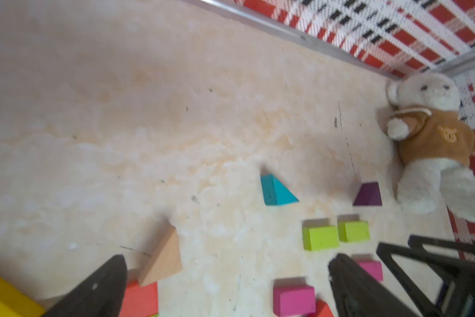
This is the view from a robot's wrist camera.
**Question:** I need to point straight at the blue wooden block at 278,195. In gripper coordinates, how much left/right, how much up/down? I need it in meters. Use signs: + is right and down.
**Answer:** (0.067, 0.094)

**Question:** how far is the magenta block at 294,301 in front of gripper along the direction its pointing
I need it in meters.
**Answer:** 0.099

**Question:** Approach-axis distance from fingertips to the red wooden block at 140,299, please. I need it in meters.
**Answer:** 0.058

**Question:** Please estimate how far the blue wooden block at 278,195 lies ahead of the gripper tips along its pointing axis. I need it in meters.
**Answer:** 0.163

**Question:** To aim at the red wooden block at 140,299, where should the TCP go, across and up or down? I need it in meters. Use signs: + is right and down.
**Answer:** (-0.085, 0.128)

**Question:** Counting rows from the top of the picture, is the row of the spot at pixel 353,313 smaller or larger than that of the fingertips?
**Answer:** larger

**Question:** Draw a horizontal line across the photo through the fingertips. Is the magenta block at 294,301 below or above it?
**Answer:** below

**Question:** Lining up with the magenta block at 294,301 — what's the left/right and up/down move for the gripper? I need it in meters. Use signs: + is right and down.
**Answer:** (0.087, 0.205)

